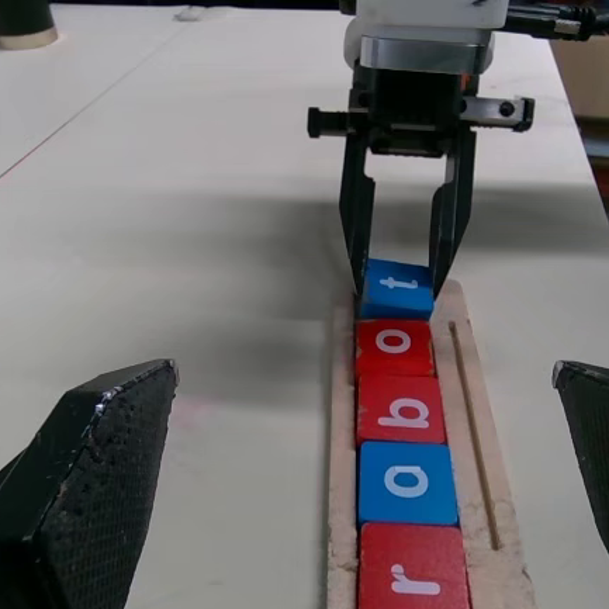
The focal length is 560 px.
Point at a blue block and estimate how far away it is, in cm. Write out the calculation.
Position in the image: (405, 481)
Edge pixels: (359, 482), (454, 484)
Apparent span = sqrt((454 - 359)^2 + (484 - 482)^2) = 95 px
True span: about 3.1 cm
Depth = focal length * true span / apparent span = 560 * 3.1 / 95 = 18.3 cm
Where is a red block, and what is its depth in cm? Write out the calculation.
Position in the image: (415, 590)
Edge pixels: (358, 579), (467, 583)
Apparent span = sqrt((467 - 358)^2 + (583 - 579)^2) = 109 px
True span: about 3.1 cm
Depth = focal length * true span / apparent span = 560 * 3.1 / 109 = 15.9 cm
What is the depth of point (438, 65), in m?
0.194
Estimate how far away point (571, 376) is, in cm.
9.6
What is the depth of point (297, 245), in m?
0.300
